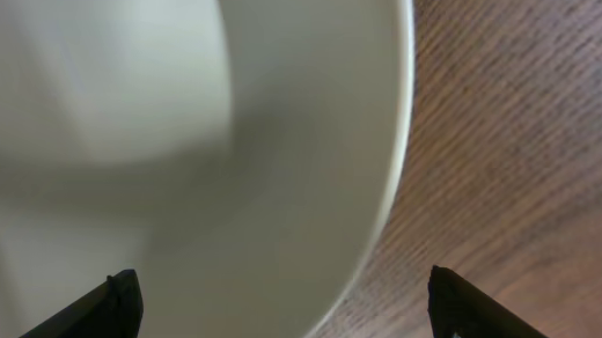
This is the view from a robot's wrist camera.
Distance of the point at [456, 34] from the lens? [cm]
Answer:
approximately 10.0 cm
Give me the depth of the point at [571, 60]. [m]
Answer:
approximately 0.101 m
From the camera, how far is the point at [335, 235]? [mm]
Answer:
approximately 102 mm
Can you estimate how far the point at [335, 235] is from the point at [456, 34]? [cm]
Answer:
approximately 6.2 cm
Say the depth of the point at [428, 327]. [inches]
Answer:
approximately 3.4 in
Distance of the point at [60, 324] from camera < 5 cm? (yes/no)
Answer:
no
